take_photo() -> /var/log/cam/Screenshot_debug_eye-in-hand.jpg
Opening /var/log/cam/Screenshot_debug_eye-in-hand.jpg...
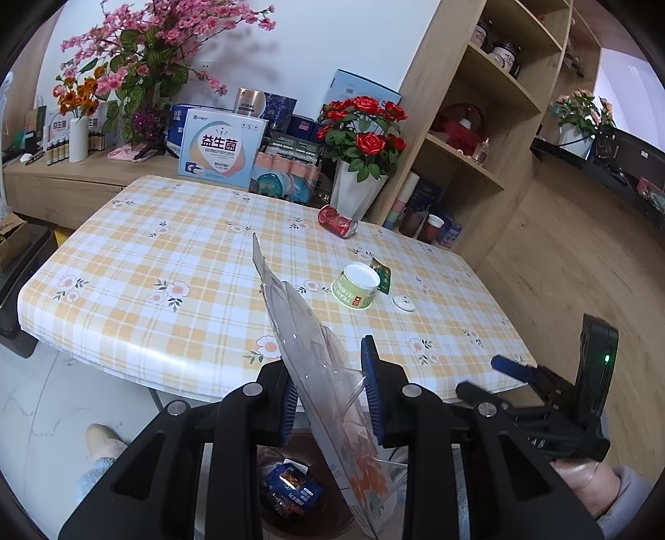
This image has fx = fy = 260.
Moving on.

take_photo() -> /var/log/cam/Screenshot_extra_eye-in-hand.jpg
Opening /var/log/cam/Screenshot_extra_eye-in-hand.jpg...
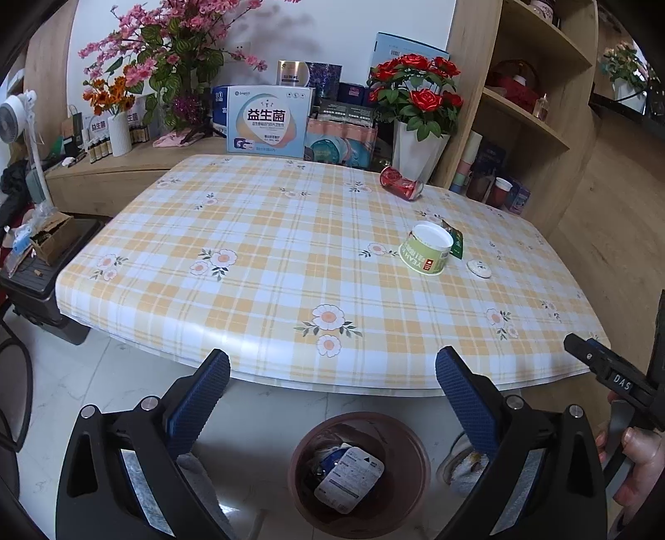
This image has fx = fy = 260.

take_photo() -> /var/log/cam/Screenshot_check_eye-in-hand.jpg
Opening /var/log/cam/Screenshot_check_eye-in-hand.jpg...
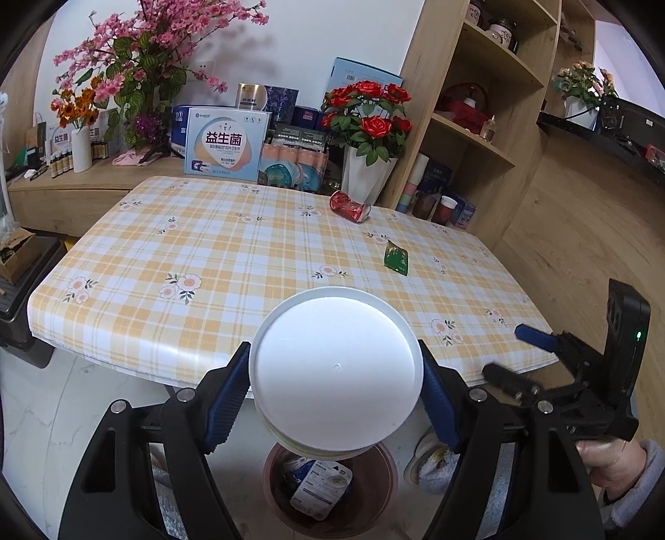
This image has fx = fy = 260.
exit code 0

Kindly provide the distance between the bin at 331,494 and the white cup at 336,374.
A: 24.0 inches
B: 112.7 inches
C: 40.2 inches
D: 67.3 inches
A: 24.0 inches

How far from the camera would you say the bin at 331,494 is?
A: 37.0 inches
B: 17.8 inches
B: 17.8 inches

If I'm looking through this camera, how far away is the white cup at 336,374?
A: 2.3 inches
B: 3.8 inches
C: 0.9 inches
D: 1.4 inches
B: 3.8 inches

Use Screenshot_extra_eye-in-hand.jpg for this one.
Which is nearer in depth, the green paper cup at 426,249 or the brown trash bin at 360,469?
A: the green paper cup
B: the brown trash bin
A: the green paper cup

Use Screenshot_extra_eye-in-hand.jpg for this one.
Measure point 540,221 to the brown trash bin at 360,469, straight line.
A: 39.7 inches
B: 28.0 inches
A: 39.7 inches

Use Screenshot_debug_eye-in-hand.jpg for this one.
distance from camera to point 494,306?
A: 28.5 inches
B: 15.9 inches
A: 28.5 inches

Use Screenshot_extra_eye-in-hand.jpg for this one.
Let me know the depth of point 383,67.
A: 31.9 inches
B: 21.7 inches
B: 21.7 inches

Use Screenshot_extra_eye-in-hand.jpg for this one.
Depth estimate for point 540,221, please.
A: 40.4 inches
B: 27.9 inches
B: 27.9 inches

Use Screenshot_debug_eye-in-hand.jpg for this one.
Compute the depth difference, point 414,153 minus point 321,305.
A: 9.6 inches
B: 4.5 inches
A: 9.6 inches

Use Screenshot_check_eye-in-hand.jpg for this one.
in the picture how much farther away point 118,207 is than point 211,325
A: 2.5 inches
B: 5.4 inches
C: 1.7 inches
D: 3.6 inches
B: 5.4 inches

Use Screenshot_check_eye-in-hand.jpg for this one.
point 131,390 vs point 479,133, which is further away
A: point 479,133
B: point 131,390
A: point 479,133

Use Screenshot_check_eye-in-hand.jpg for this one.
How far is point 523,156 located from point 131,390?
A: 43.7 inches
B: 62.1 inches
B: 62.1 inches

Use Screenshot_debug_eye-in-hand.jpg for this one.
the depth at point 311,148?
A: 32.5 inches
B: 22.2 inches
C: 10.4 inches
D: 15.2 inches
A: 32.5 inches

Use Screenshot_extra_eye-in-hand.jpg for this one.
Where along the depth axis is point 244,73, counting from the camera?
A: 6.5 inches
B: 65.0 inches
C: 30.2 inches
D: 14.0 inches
C: 30.2 inches

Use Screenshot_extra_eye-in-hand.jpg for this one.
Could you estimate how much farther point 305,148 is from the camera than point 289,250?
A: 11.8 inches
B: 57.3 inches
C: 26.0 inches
A: 11.8 inches

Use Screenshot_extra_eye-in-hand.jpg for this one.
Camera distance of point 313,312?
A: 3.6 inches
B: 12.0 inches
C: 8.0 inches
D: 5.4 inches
B: 12.0 inches

